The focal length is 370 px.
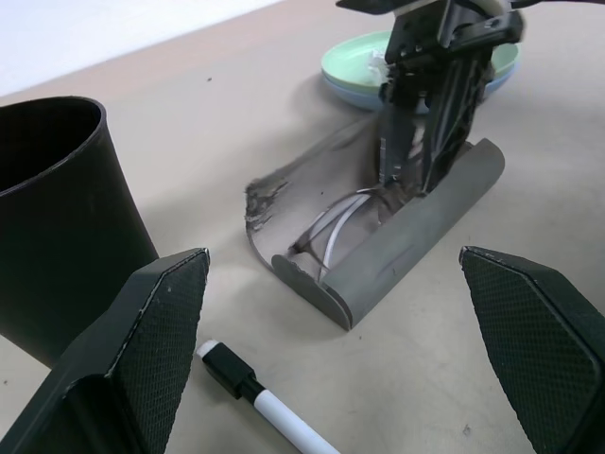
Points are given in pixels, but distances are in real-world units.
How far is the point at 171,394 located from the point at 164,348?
11 mm

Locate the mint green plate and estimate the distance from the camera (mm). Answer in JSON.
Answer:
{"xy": [354, 61], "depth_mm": 402}

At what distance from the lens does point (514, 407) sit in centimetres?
7.8

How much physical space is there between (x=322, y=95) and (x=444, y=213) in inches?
9.39

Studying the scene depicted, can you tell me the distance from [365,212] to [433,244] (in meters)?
0.043

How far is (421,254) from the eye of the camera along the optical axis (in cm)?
20.4

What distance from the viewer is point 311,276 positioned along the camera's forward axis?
188 mm

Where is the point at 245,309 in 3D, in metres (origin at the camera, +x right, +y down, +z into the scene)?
(-0.032, 0.045, 0.205)

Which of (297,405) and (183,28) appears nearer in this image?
(297,405)

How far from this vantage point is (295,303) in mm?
205

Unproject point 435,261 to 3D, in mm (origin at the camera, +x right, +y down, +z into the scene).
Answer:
(76, 19, 213)

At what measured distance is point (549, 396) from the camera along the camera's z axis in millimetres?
67

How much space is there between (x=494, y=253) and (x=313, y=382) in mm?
109

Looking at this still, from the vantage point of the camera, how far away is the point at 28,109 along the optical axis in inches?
5.55

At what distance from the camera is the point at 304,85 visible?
0.420 meters

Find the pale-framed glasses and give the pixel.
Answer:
[331,222]

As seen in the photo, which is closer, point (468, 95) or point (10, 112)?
point (10, 112)

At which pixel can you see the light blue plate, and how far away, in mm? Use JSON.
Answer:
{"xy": [343, 94], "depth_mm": 344}

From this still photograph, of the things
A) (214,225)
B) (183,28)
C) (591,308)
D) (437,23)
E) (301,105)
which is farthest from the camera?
(183,28)

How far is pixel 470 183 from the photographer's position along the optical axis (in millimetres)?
218
